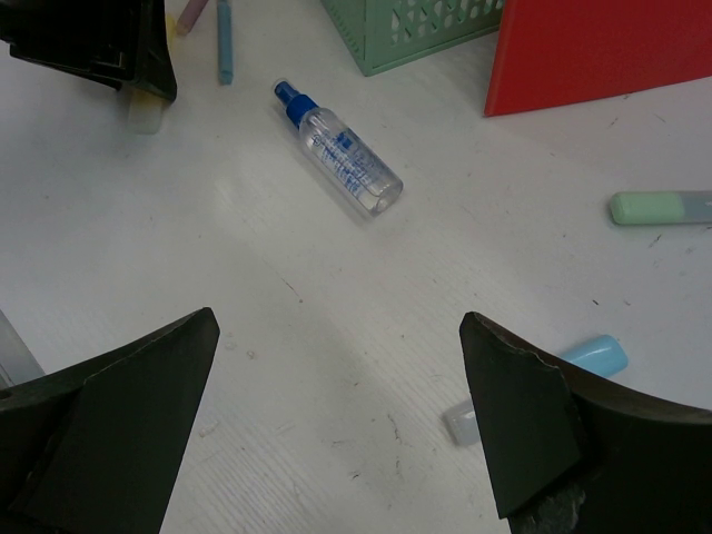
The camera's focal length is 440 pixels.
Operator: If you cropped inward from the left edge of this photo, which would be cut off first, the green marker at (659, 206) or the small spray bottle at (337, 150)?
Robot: The small spray bottle.
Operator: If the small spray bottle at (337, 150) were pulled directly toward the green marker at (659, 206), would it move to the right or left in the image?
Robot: Right.
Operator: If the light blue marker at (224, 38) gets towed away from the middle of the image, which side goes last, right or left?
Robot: Right.
